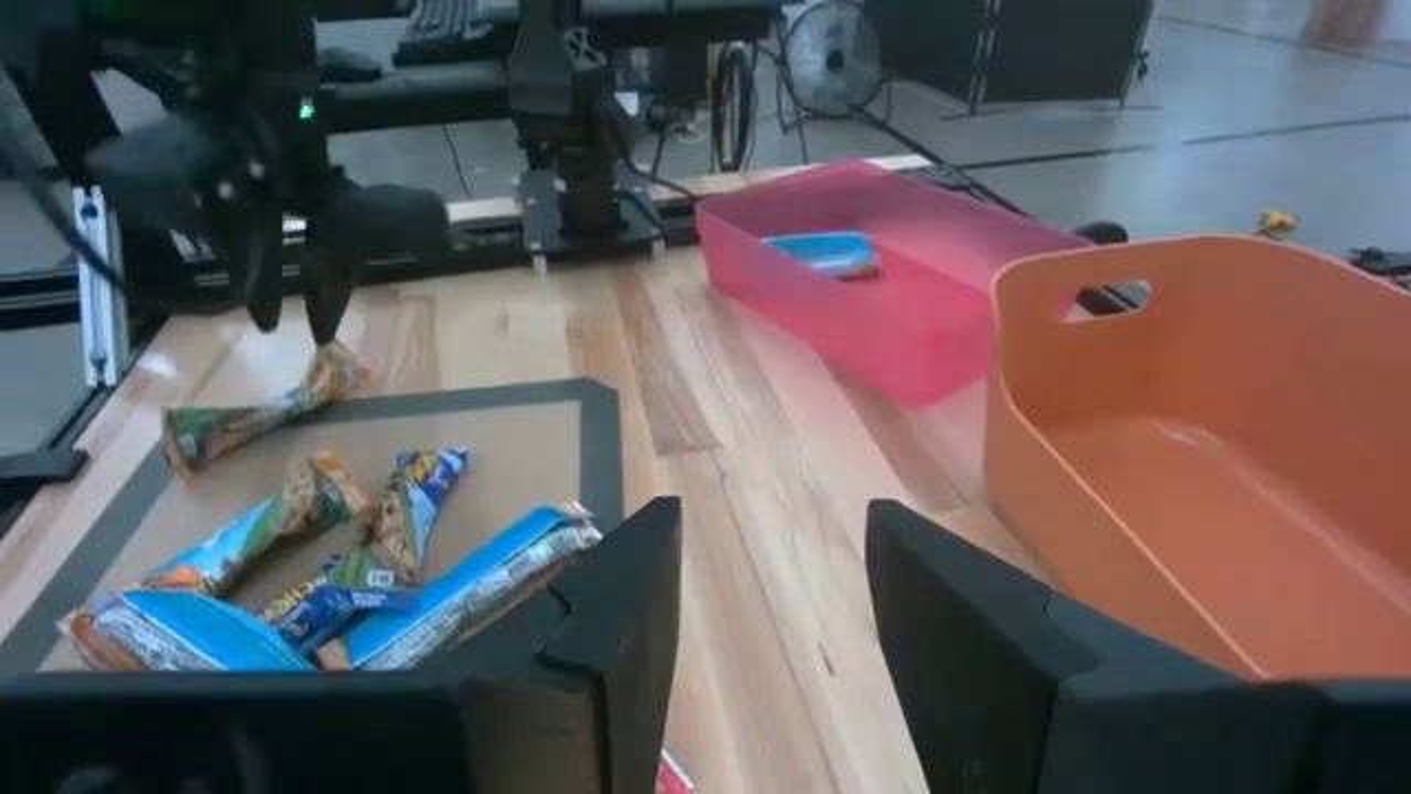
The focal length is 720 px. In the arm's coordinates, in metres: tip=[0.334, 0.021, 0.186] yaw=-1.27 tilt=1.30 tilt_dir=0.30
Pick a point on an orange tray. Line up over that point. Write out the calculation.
Orange tray: at (1198, 433)
Going straight down, the gripper lands: below the picture
Error right in the picture ~ 0.278 m
Error up in the picture ~ 0.249 m
Picture right, in the arm's axes = (cos(yaw), sin(yaw)) = (cos(-1.27), sin(-1.27)) = (0.296, -0.955)
Picture up, in the arm's axes = (-sin(yaw), cos(yaw)) = (0.955, 0.296)
Move = error right * picture right + error up * picture up = 0.278 * (0.296, -0.955) + 0.249 * (0.955, 0.296) = (0.320, -0.192) m
Target = tip + move = (0.334, 0.021) + (0.320, -0.192) = (0.654, -0.171) m
Distance to move = sqrt(0.320**2 + (-0.192)**2) = 0.373 m
Already lined up (within 0.02 m)? 0.373 >= 0.02, so no
